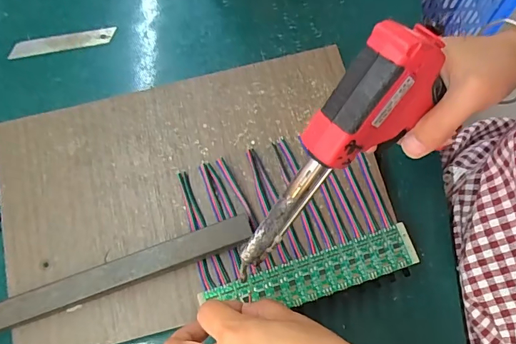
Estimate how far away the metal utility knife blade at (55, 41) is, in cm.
41.3
